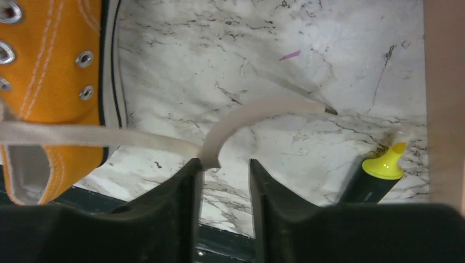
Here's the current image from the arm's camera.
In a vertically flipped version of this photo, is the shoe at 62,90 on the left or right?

left

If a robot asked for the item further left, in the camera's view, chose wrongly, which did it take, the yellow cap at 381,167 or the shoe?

the yellow cap

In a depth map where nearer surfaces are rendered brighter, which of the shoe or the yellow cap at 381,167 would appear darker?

the yellow cap

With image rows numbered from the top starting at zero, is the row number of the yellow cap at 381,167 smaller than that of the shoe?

no

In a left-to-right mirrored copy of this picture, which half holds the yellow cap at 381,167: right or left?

left

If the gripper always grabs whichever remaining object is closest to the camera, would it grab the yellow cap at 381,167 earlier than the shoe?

no

